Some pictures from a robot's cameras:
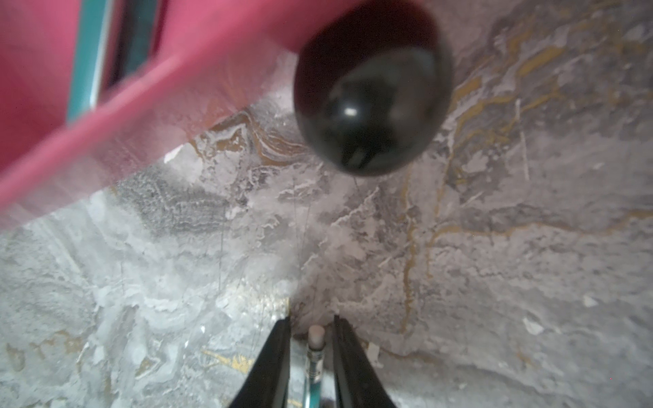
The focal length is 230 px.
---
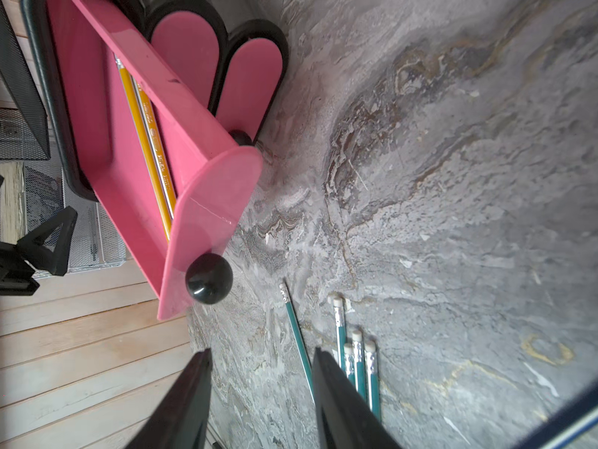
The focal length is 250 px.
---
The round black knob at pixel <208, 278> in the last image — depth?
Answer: 145 mm or so.
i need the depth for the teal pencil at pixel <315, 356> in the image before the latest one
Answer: Somewhere near 100 mm.
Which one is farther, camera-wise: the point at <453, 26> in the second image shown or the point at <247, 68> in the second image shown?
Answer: That would be the point at <247, 68> in the second image shown.
